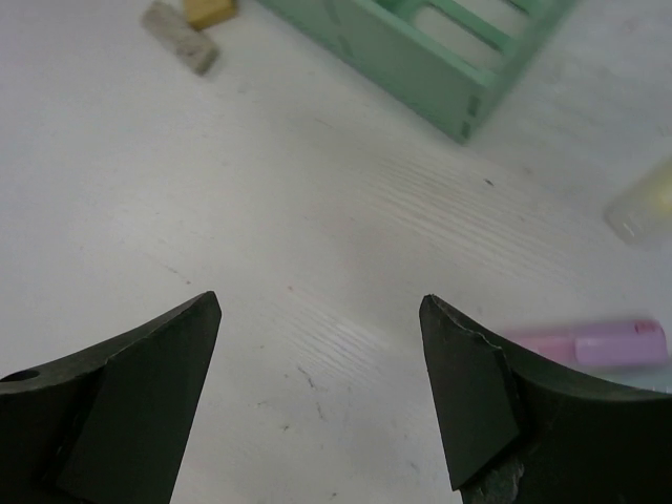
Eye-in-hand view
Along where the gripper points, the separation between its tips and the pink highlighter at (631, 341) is 0.7 inches.
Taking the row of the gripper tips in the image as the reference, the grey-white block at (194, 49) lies above it.
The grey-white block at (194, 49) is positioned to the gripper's left.
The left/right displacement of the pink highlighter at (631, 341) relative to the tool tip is 6.2 inches right.
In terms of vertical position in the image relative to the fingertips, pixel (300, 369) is further down.
